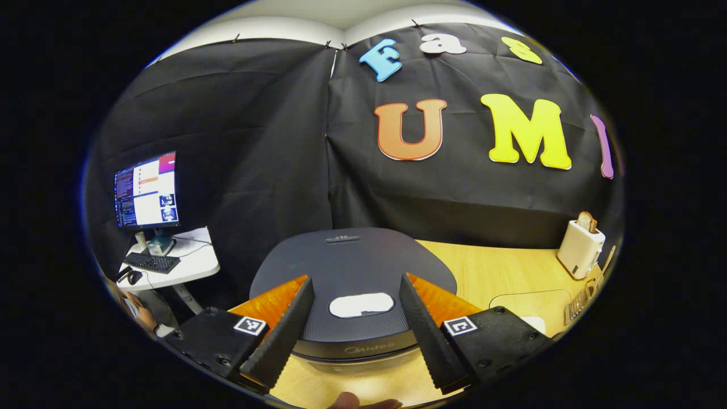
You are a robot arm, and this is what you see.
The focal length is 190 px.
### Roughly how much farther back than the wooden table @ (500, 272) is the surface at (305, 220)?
approx. 51.5 cm

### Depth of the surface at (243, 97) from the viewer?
approx. 55.7 cm

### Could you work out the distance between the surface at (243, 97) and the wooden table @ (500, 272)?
approx. 125.5 cm

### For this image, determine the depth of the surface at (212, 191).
approx. 62.3 cm

